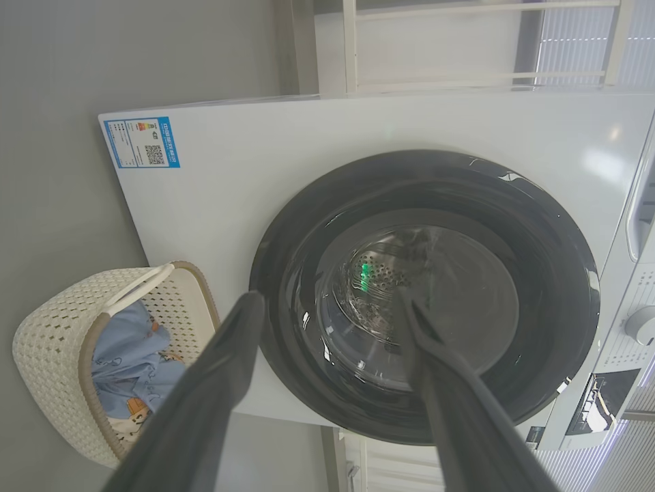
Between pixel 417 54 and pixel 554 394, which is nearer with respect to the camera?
pixel 554 394

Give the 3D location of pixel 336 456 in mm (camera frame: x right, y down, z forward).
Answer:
(53, 1204, 1837)

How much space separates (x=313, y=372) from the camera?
1.799 feet

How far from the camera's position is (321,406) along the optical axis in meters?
0.57

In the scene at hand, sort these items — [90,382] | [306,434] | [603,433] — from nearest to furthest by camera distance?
1. [90,382]
2. [603,433]
3. [306,434]

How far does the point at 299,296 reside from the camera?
0.50 meters

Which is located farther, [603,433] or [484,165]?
[603,433]

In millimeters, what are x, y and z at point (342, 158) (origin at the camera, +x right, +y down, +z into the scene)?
(20, -110, 432)

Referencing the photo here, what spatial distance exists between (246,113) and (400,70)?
2.993 feet

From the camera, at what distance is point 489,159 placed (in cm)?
39.4

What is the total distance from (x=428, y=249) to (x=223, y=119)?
33.7cm

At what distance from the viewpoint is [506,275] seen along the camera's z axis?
1.491 ft

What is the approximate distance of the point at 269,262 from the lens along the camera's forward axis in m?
0.48

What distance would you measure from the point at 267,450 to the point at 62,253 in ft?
3.30

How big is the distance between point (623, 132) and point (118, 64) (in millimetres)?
706

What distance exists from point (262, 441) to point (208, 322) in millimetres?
752

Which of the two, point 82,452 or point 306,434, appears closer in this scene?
point 82,452

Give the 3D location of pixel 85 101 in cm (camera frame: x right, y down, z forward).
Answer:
(-34.7, -20.7, 48.9)

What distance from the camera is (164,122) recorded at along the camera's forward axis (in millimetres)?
463

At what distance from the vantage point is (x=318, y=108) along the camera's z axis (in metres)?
0.41

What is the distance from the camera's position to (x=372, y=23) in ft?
3.69

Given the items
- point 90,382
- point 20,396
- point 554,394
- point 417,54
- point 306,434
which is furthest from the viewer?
point 306,434

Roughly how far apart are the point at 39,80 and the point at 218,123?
227 mm
